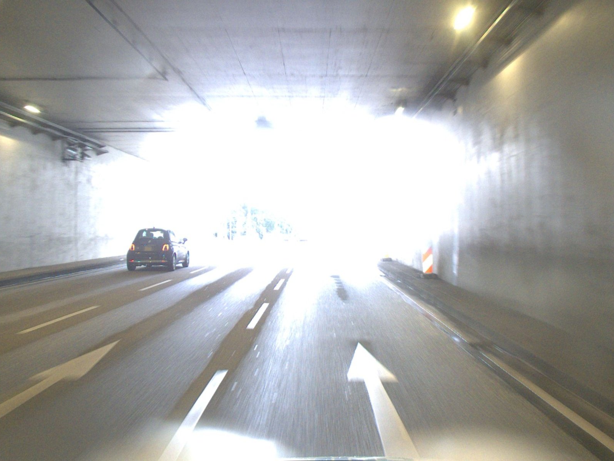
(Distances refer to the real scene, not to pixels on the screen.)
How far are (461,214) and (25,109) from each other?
42.4 feet

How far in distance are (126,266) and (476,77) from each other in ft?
55.5

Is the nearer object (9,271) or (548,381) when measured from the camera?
(548,381)

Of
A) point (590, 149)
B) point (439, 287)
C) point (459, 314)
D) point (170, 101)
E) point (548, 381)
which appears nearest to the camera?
point (548, 381)

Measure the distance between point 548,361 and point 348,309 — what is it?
516 cm

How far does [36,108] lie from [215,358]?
14.2 metres

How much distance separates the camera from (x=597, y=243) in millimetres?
7525

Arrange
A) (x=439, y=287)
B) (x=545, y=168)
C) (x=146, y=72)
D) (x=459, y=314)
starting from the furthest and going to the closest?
(x=146, y=72)
(x=439, y=287)
(x=459, y=314)
(x=545, y=168)

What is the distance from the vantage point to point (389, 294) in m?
14.1

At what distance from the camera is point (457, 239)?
1518 cm

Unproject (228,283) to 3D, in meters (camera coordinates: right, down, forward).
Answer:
(-2.14, 1.38, 17.14)

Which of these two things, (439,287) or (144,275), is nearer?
(439,287)

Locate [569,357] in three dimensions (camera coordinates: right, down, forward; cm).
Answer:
(282, 130, 656)

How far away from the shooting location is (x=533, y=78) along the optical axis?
9561mm

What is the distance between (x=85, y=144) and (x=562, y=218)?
64.2 feet

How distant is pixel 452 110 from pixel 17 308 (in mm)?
10617

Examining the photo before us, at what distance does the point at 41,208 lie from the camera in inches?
830

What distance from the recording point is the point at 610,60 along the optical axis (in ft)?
23.1

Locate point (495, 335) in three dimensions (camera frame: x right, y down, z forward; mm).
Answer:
(2643, 1396, 8584)

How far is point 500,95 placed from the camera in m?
11.3

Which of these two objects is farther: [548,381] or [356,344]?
[356,344]

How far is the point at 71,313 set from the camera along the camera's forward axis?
37.3 feet

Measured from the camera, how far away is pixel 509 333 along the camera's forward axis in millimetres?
8053
